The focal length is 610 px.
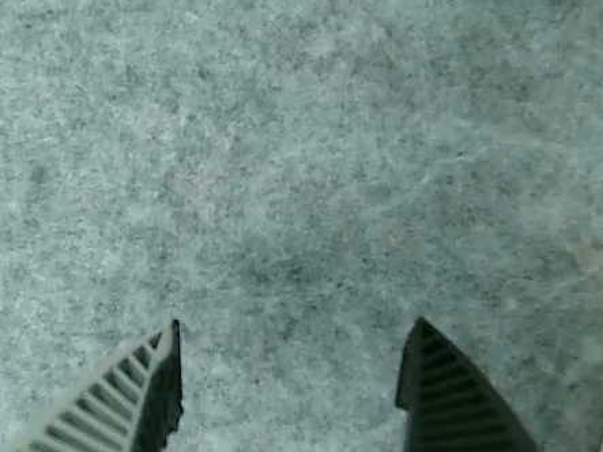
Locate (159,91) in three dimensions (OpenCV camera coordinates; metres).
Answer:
(-0.036, -0.034, 0.154)

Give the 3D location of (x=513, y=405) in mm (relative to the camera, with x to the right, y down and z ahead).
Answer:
(56, 48, 167)

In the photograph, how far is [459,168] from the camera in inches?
6.50

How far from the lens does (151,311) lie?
0.157 meters

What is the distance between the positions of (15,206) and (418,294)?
107 mm

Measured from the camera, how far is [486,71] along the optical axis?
167 mm

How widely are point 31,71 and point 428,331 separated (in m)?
0.113

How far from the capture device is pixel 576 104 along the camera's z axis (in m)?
0.170

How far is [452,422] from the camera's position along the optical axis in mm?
96

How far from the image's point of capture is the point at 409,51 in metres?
0.164

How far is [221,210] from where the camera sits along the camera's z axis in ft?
0.517

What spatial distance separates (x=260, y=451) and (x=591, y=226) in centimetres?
10.5

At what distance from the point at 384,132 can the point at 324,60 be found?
2.4 cm

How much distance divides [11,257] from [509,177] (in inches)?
5.16

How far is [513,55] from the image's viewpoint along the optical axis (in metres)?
0.168

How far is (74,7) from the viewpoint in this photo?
15.3 centimetres

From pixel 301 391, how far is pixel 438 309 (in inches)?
1.66

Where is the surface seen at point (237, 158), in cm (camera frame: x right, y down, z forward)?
(-1.6, -1.7, 15.7)
